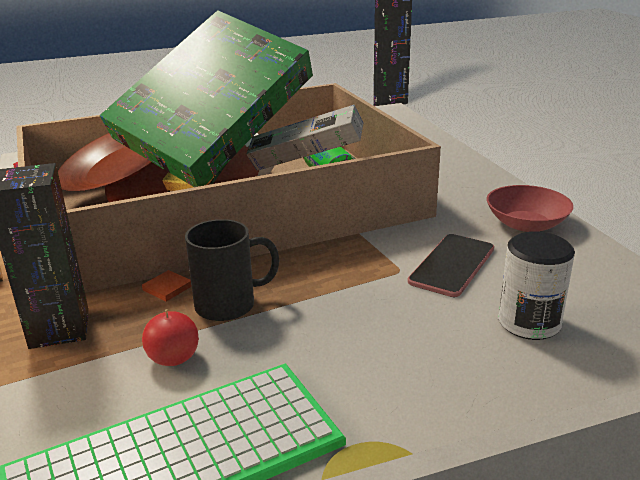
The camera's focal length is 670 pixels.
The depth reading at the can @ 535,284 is 75 centimeters.
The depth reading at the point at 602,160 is 300 centimeters.
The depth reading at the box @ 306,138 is 102 centimeters.
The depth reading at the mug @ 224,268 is 81 centimeters.
